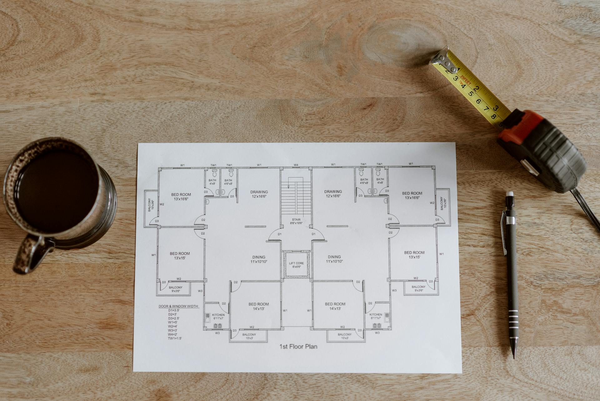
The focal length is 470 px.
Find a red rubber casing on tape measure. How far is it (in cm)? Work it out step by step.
Location: (543, 150)
Edges: (507, 117), (577, 182)
Span in pixels = sqrt((577 - 507)^2 + (182 - 117)^2) = 96 px
True span: about 8.3 cm
Depth = focal length * true span / span in pixels = 470 * 8.3 / 96 = 40.6 cm
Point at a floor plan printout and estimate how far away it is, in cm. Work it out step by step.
Location: (296, 258)
Edges: (135, 258), (457, 258)
Span in pixels = 457 - 135 = 322 px
True span: about 29.3 cm
Depth = focal length * true span / span in pixels = 470 * 29.3 / 322 = 42.8 cm
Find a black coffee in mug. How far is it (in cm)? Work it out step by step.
Location: (57, 199)
Edges: (31, 271), (66, 140)
Span in pixels = sqrt((66 - 31)^2 + (271 - 140)^2) = 136 px
True span: about 11.3 cm
Depth = focal length * true span / span in pixels = 470 * 11.3 / 136 = 39.1 cm
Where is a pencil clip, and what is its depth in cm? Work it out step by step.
Location: (502, 230)
Edges: (502, 210), (504, 256)
Span in pixels = sqrt((504 - 502)^2 + (256 - 210)^2) = 46 px
True span: about 4.1 cm
Depth = focal length * true span / span in pixels = 470 * 4.1 / 46 = 41.9 cm
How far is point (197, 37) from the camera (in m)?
0.44
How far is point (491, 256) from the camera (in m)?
0.43
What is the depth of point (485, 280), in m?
0.43
